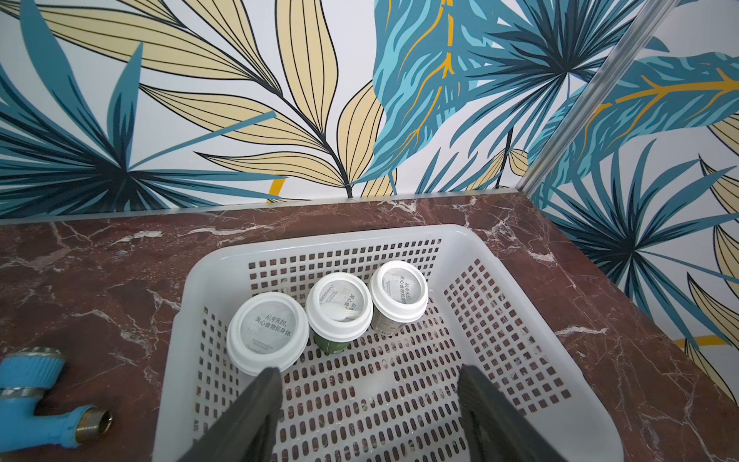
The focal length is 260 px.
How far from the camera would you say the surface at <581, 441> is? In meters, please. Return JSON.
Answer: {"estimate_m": 0.236}
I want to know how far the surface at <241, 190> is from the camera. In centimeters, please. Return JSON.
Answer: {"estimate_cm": 45.3}
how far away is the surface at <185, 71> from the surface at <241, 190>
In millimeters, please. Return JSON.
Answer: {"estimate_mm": 178}
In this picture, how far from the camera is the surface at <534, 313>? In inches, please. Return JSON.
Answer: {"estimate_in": 11.7}
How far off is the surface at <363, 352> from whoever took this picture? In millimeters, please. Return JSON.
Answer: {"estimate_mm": 323}
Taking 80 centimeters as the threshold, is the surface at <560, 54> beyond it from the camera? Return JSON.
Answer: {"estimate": false}
